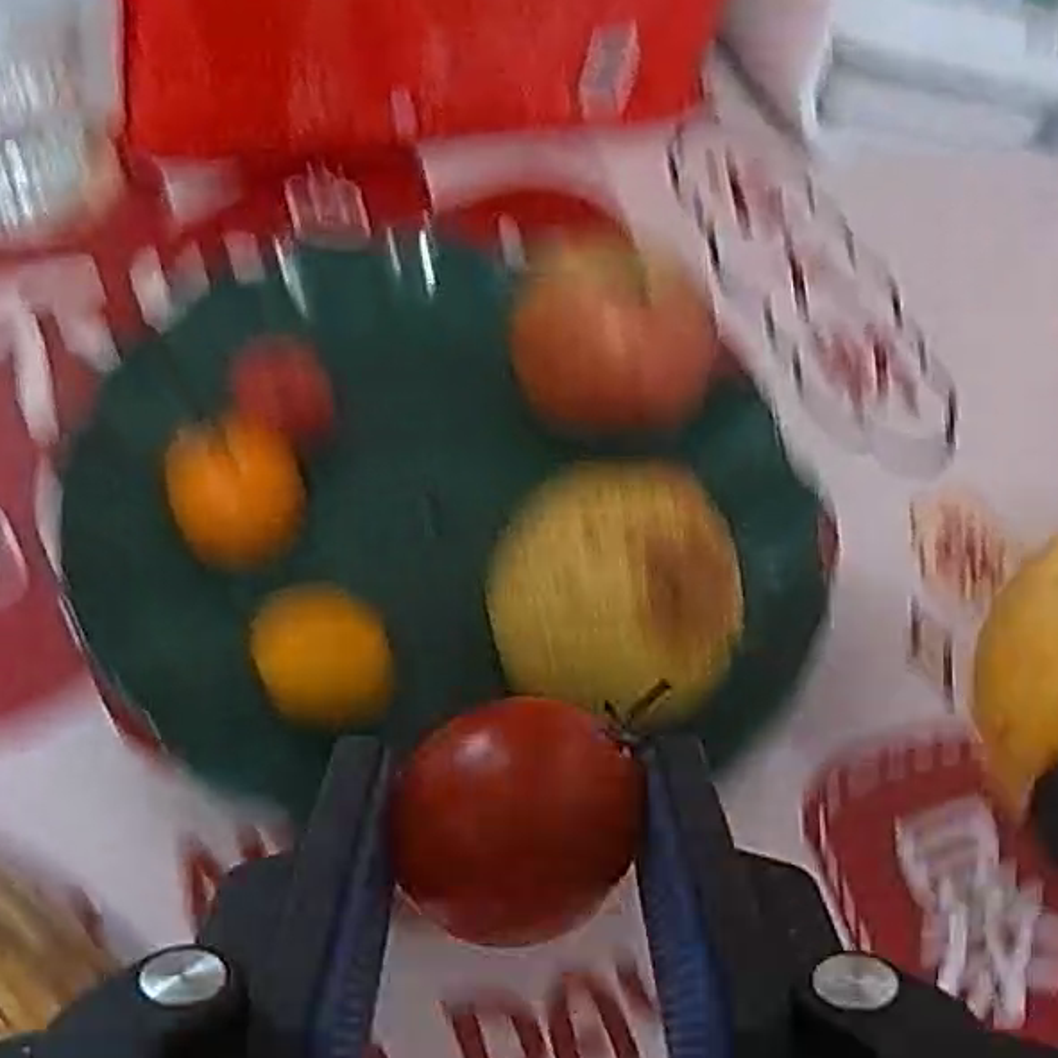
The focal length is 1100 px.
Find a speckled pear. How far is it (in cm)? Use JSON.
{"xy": [618, 595], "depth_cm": 27.9}
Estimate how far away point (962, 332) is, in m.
0.479
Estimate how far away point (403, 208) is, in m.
0.465
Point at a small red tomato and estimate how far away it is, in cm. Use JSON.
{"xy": [518, 847], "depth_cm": 10.8}
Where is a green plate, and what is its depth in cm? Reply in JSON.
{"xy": [432, 536], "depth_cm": 34.8}
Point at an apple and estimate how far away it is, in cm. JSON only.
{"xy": [609, 342], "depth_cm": 34.8}
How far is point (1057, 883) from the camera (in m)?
0.309
